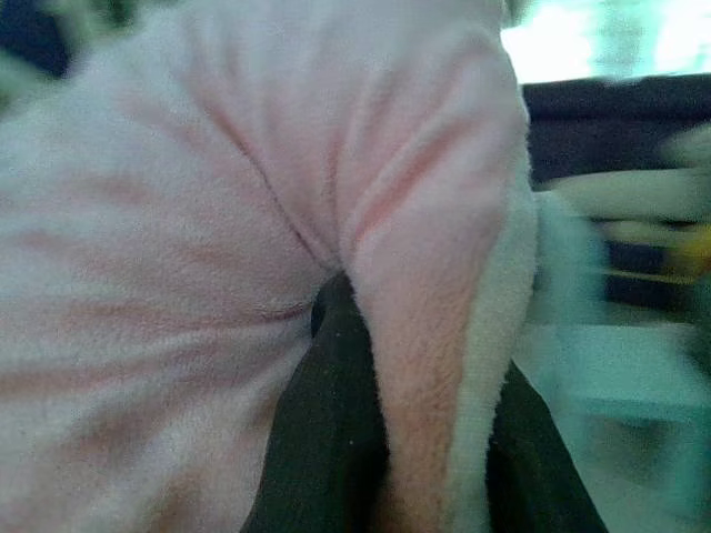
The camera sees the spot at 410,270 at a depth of 6.6 centimetres.
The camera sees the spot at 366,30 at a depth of 9.2 centimetres.
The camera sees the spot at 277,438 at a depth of 6.0 centimetres.
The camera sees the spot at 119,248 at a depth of 9.2 centimetres.
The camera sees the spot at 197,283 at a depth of 9.3 centimetres.
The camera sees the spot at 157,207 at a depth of 9.6 centimetres.
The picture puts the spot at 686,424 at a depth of 82.7 centimetres.
